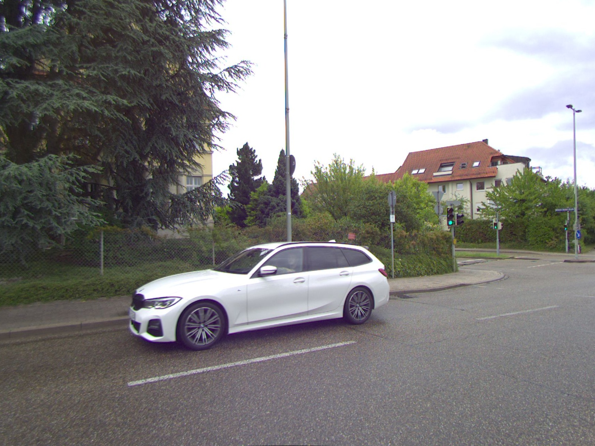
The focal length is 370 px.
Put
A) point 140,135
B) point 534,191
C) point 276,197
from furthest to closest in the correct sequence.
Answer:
point 534,191, point 276,197, point 140,135

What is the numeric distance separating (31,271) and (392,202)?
12995 mm

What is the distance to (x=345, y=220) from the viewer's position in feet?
48.4

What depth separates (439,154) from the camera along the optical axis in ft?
184

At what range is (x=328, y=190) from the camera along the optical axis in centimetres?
1980

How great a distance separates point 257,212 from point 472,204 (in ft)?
122

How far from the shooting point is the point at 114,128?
10.0m

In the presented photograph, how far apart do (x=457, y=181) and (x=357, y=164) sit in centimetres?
3532

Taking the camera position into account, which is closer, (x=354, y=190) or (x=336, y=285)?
(x=336, y=285)

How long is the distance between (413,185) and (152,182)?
44.0 meters

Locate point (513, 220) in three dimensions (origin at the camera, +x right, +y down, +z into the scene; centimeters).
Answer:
(2318, -26, 3962)

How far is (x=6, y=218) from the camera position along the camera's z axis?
25.3 feet

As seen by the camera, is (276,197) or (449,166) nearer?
(276,197)

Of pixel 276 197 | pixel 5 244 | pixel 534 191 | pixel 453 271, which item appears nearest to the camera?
pixel 5 244

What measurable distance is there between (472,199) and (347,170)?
117ft

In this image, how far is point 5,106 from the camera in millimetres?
7721

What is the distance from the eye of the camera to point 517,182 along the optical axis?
133 ft

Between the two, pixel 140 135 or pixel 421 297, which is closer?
pixel 421 297

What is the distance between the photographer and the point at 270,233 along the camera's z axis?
35.4 feet

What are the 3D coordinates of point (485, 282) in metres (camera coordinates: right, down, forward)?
(6.33, 1.92, 12.43)

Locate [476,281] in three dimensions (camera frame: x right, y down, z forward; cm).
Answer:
(625, 197, 1287)

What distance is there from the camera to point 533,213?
38.9m

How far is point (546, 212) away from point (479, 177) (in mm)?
12550
